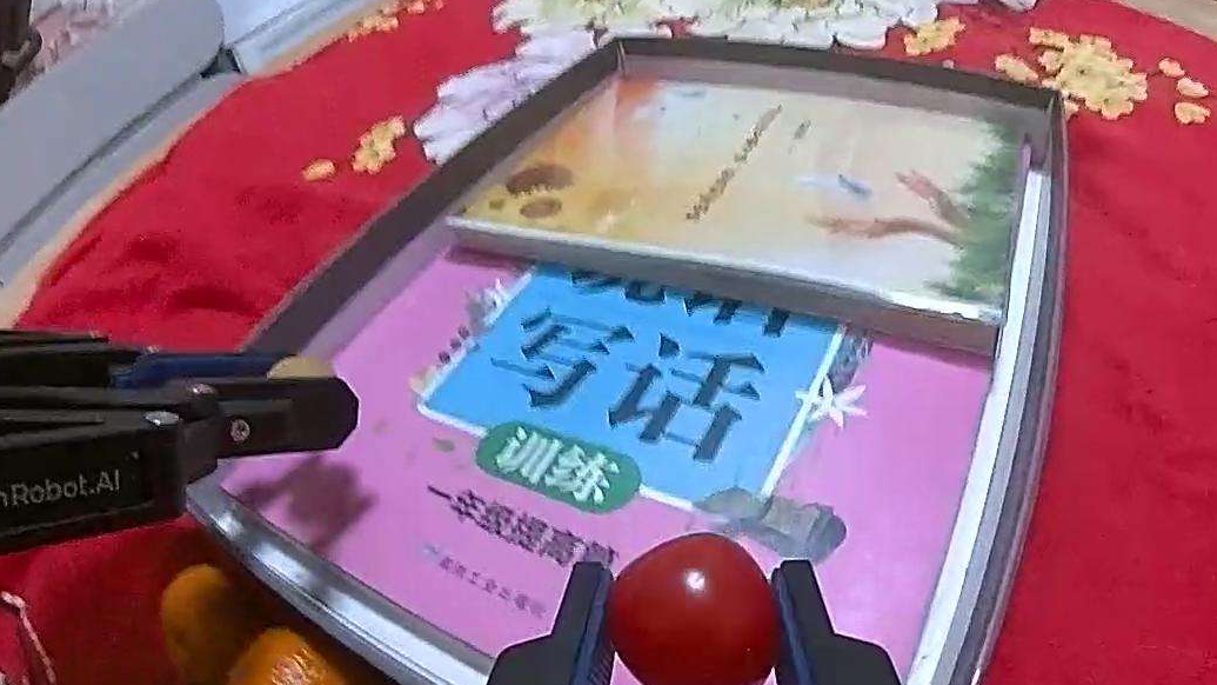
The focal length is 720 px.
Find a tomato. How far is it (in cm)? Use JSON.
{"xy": [694, 611], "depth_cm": 10.1}
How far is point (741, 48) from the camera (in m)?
0.32
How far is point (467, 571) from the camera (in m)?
0.17
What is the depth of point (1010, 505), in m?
0.15
